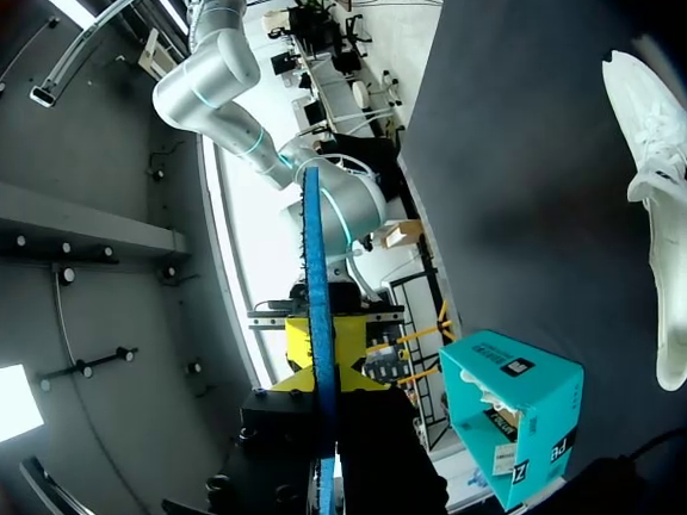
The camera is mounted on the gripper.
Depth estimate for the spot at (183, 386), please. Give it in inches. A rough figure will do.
Approximately 91 in.
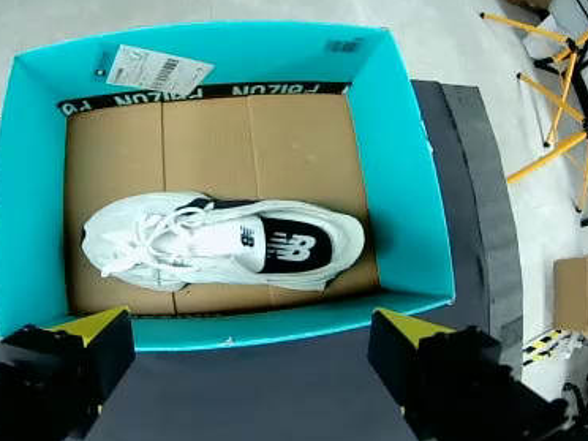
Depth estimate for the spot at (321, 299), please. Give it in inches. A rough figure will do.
Approximately 15 in.
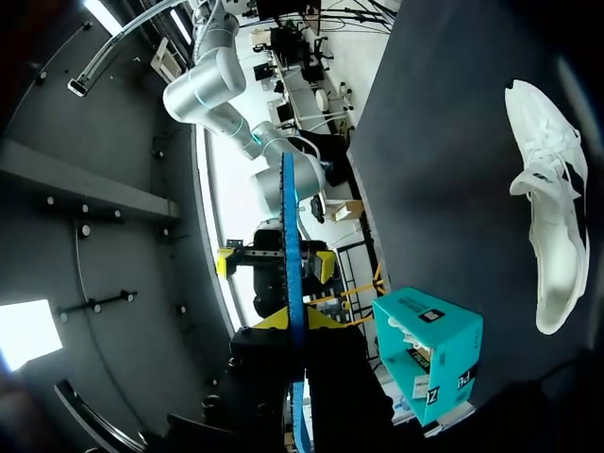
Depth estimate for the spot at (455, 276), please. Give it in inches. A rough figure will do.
Approximately 14 in.
